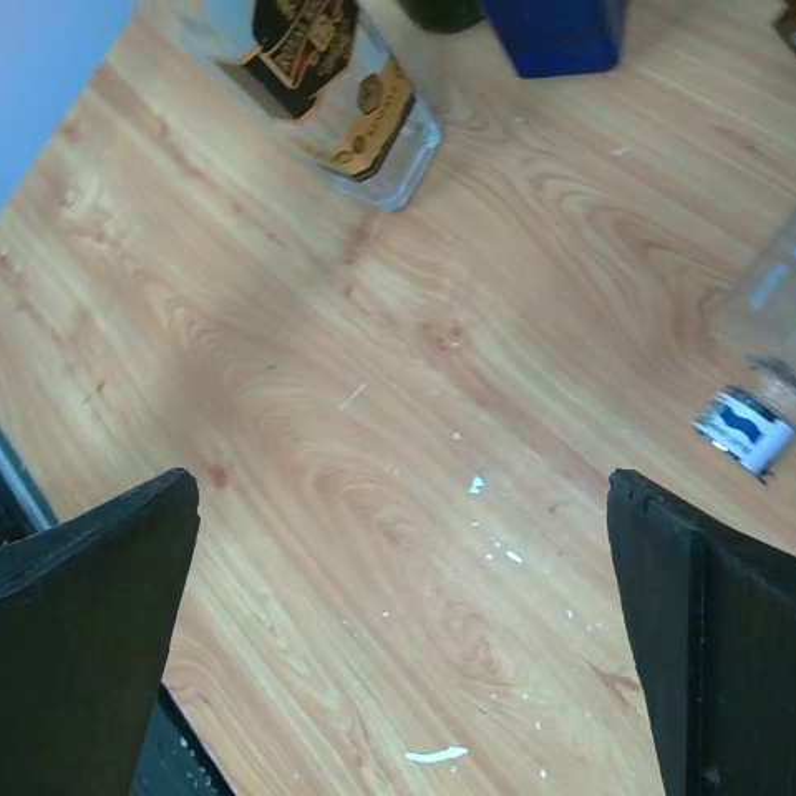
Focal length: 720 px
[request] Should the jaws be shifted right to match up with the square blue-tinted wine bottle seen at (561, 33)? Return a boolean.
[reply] True
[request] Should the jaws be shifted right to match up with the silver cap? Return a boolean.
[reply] True
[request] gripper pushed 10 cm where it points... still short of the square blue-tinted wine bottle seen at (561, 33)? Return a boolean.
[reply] True
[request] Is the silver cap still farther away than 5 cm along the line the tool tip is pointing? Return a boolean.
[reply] True
